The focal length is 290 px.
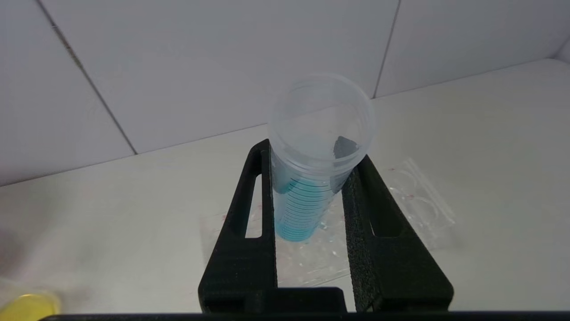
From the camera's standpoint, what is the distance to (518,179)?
39.0 cm

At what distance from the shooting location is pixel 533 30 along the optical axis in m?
0.491

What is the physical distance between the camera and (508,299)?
0.297 m

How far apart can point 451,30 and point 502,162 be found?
211 millimetres

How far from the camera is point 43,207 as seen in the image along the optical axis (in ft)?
1.245

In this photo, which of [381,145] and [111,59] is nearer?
[111,59]

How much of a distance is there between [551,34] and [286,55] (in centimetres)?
50.3

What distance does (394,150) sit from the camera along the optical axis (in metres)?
0.427

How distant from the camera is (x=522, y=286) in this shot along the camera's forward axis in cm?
30.5

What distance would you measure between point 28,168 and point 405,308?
0.504m

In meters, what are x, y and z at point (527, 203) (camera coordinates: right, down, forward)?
(0.317, 0.058, 0.367)

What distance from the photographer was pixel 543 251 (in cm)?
32.8

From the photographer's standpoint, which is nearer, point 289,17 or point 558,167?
point 289,17

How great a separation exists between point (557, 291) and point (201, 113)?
467 mm

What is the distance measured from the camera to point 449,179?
39.3cm

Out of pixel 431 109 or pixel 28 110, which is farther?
pixel 431 109

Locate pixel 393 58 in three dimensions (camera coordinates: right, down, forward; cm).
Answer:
(17.3, -15.4, 44.3)
